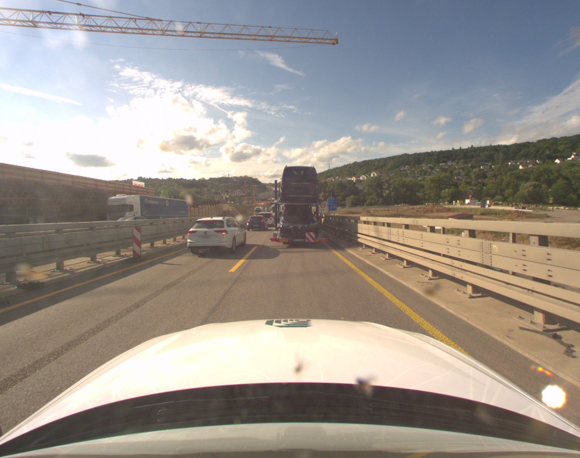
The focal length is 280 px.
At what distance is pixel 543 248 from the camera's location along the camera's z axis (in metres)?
3.36

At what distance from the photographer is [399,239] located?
7606mm

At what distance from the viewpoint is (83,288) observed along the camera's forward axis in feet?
19.6

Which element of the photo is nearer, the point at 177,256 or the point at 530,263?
the point at 530,263

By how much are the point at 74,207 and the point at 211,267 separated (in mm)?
33595

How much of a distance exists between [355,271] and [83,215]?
127ft

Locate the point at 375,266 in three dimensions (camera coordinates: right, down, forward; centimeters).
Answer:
(240, 104, 797)

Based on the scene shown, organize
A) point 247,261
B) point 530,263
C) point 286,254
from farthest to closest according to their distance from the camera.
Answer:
point 286,254
point 247,261
point 530,263

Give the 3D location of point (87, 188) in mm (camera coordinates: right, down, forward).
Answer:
(-22786, -4529, 30667)

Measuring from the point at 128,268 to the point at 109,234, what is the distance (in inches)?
81.2

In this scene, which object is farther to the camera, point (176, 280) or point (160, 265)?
point (160, 265)

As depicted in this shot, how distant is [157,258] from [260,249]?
13.3 feet

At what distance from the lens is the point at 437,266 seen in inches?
224

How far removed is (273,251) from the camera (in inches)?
457

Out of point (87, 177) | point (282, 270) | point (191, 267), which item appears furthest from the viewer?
point (87, 177)

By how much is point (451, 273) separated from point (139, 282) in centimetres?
656

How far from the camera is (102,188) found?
3337 centimetres

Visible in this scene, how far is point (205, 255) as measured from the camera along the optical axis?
10.6 m

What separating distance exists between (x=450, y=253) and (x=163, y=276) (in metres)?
6.54

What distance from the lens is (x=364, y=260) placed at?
9141 mm

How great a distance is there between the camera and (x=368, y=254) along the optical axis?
10.0 meters

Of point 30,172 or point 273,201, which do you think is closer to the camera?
point 273,201

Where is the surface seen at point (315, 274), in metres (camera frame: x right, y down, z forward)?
(0.62, 1.11, 7.04)
